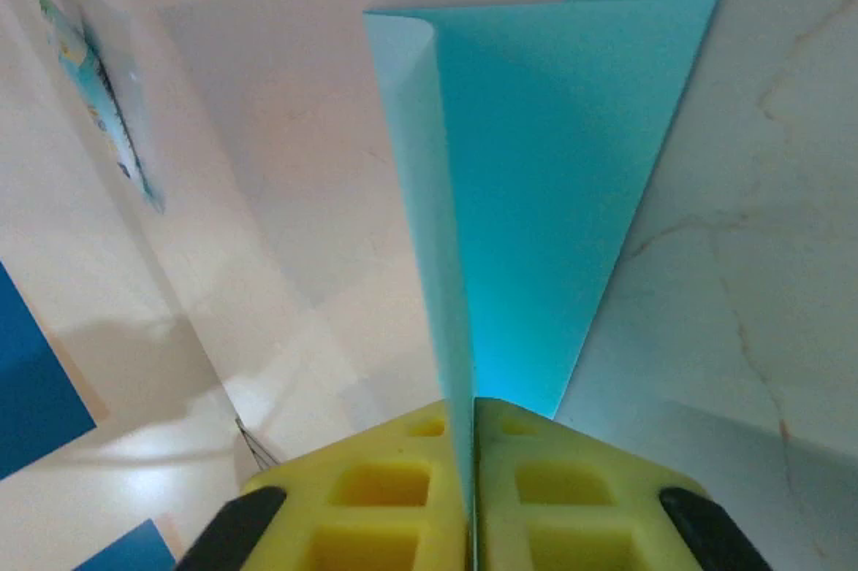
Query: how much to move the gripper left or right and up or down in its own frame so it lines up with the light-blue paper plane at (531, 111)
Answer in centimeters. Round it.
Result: right by 1 cm and up by 5 cm
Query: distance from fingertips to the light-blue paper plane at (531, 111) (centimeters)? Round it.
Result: 5 cm
